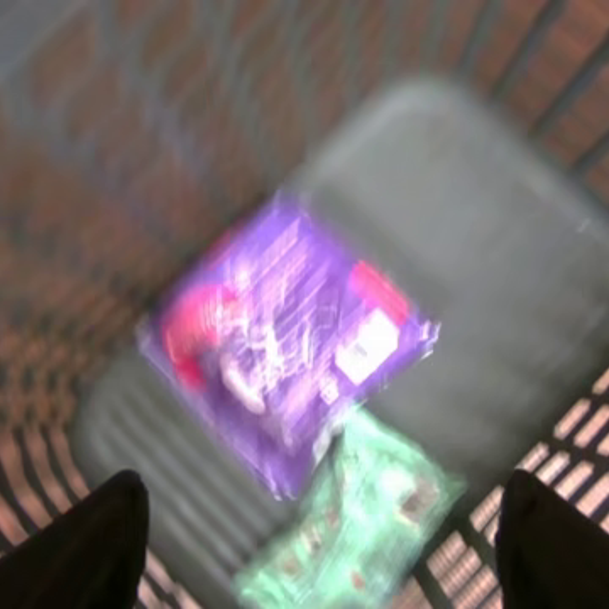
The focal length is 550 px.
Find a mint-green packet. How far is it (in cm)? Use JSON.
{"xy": [381, 498], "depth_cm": 32.8}
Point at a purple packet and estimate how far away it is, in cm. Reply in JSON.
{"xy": [283, 330], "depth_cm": 32.9}
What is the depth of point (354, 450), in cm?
33.6
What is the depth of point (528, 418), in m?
0.340
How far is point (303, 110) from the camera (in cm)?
30.2
